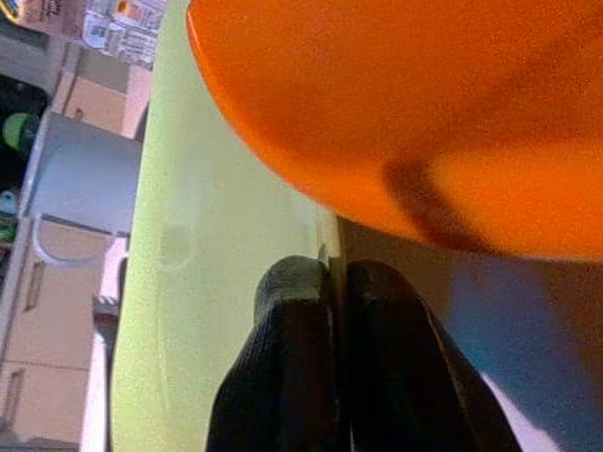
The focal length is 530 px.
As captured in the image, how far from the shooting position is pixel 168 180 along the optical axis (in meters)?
0.23

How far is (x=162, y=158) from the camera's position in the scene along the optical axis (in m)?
0.23

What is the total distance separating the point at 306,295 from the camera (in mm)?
77

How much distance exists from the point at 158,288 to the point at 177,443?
0.07 meters

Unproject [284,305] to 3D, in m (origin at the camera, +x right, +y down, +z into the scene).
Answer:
(-0.002, 0.011, 0.074)

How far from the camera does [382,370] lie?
0.07 meters

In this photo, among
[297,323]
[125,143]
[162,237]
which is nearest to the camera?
[297,323]

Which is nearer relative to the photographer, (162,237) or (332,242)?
(332,242)

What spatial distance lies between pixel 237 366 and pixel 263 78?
0.06 metres

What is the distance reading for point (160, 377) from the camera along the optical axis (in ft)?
0.71

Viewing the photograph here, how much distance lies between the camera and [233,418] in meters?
0.06

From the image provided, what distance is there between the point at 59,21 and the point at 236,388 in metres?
0.37

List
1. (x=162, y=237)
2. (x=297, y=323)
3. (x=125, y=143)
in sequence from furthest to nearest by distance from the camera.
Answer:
(x=125, y=143)
(x=162, y=237)
(x=297, y=323)

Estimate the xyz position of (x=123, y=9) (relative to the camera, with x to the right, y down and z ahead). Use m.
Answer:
(-0.122, -0.148, 0.360)

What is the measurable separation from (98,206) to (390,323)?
12.78 inches

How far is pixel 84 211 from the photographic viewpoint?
35.4 cm

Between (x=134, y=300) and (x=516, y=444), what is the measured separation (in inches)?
8.15

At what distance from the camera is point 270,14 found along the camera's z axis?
11.8cm

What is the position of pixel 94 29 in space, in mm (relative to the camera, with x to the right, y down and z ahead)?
(-146, -138, 370)

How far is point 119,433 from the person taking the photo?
23.1 centimetres

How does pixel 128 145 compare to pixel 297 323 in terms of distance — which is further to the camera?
pixel 128 145

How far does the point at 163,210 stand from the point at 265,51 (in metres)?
0.13

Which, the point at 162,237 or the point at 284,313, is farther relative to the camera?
the point at 162,237
